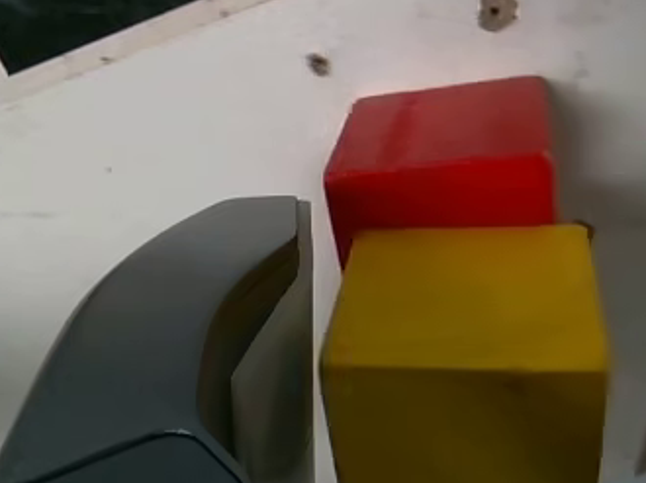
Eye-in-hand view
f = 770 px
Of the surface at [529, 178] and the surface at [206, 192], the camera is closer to the surface at [529, 178].
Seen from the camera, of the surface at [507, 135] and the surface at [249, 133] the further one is the surface at [249, 133].
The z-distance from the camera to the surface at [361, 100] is 0.17 m.
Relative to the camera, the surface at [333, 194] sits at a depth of 0.14 m.
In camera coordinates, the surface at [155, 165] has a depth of 0.19 m.
